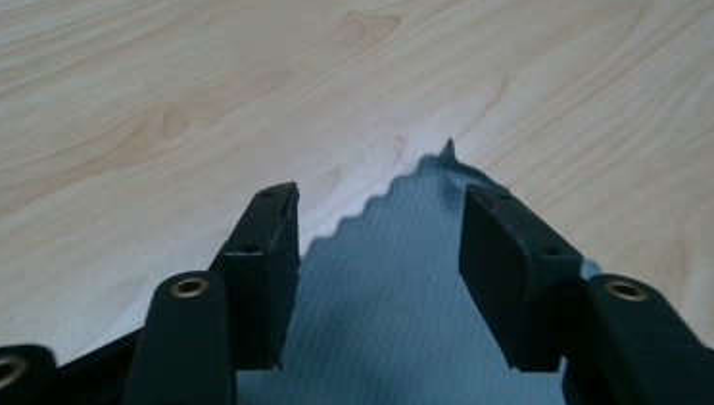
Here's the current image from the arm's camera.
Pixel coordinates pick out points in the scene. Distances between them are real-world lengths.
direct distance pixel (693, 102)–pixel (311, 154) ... 18.7 centimeters
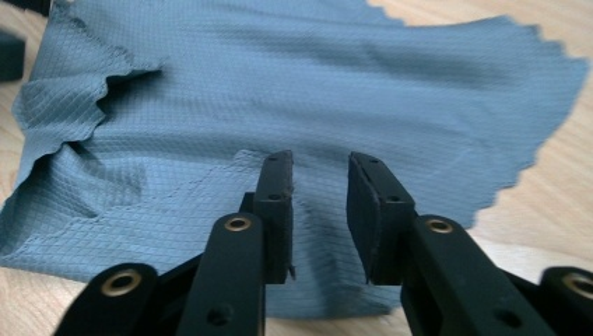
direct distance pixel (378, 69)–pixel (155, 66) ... 11.2 centimeters
